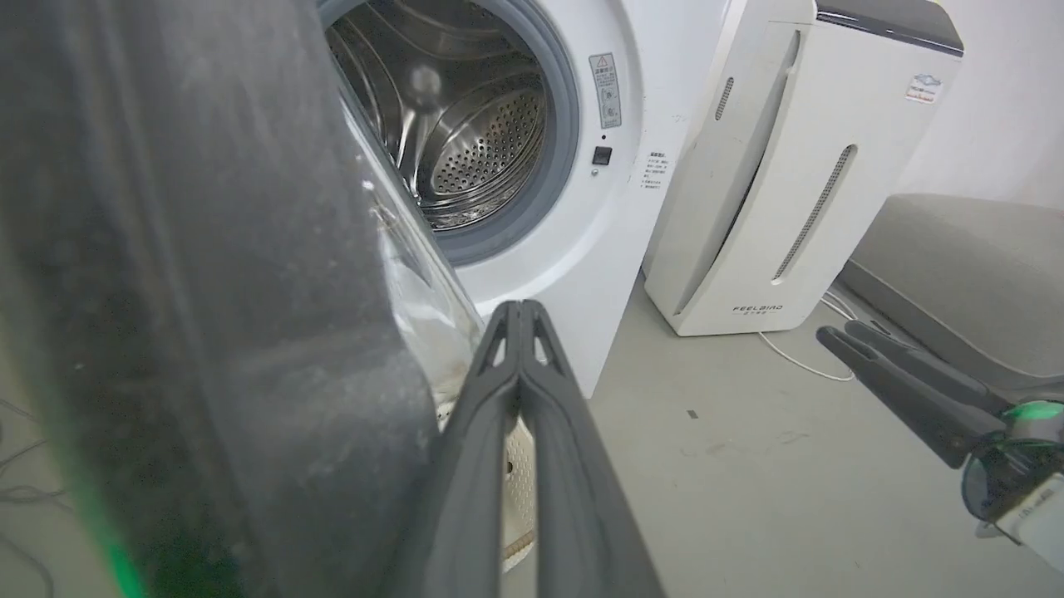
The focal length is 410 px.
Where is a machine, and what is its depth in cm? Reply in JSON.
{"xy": [840, 67], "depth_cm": 65.8}
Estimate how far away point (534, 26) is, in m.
0.408
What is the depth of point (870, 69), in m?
0.666
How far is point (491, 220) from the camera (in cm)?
53.9
